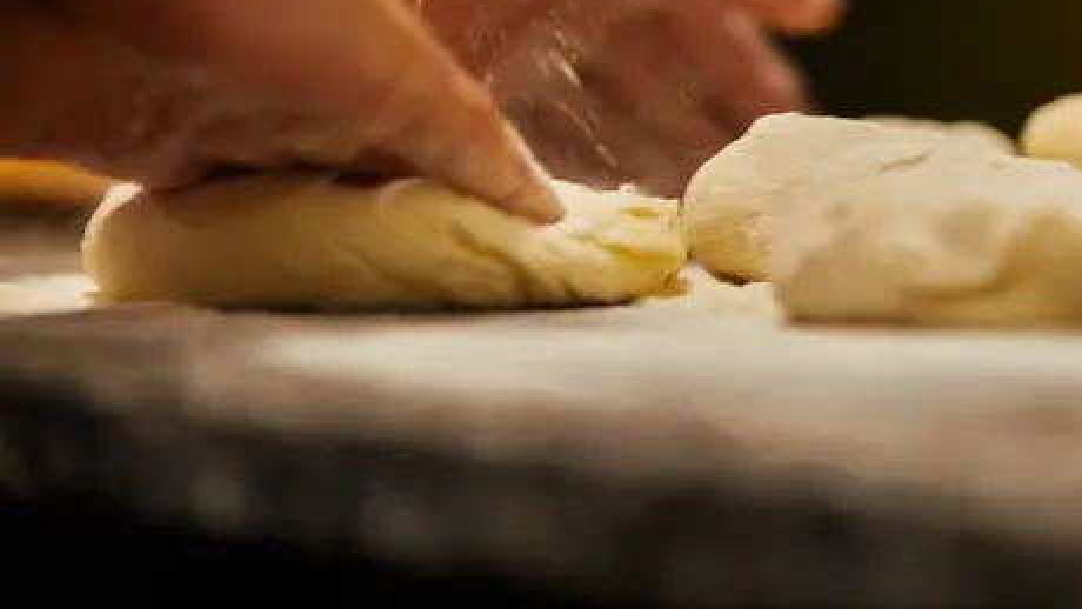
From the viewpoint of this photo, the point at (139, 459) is 51.4 cm away.
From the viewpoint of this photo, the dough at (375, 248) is 63.2 cm away.
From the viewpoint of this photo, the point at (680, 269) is 67.1 cm away.
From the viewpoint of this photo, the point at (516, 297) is 63.2 cm away.
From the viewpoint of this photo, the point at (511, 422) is 48.4 cm away.
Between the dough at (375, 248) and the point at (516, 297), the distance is 3.3 cm.
